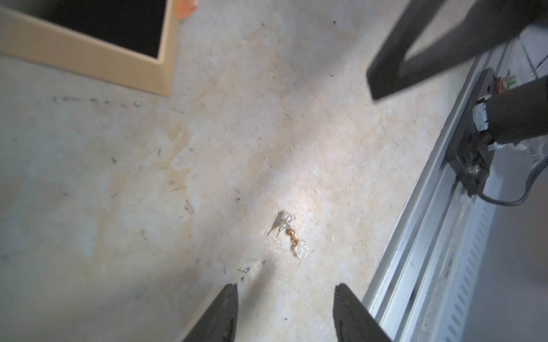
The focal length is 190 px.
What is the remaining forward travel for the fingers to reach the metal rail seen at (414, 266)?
Approximately 7.1 cm.
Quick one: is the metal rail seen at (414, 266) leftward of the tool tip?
no
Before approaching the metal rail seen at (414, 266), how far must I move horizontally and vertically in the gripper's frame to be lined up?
Right: 13.3 cm, down: 6.9 cm.
